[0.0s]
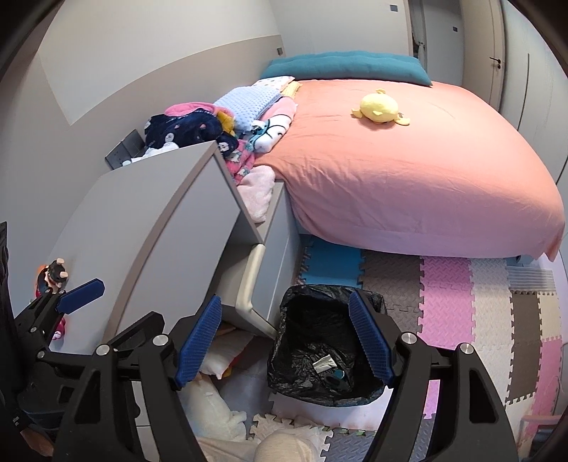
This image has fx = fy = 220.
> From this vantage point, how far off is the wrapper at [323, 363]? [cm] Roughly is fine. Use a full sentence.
From the viewpoint of this photo, the wrapper at [323, 363] is 71 centimetres away.
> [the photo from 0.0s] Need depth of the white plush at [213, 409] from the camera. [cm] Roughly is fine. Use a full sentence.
From where the picture was taken, the white plush at [213, 409] is about 55 centimetres away.
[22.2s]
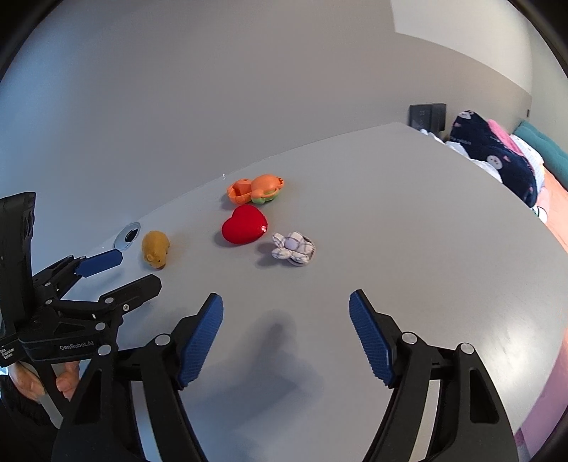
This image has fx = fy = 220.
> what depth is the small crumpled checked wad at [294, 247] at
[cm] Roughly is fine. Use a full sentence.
Looking through the camera, the small crumpled checked wad at [294, 247] is about 20 centimetres away.
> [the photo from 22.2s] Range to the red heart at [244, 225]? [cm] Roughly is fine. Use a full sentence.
Measured from the camera, the red heart at [244, 225] is 22 centimetres away.
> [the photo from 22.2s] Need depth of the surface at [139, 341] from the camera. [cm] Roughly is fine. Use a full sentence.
The camera sees the surface at [139, 341] at a depth of 17 centimetres.
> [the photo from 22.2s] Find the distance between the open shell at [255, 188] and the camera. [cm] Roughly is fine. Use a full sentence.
The open shell at [255, 188] has a depth from the camera of 25 centimetres.
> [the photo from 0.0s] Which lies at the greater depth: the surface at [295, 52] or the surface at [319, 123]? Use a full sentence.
Between the surface at [319, 123] and the surface at [295, 52], the one that lies farther from the camera is the surface at [295, 52].
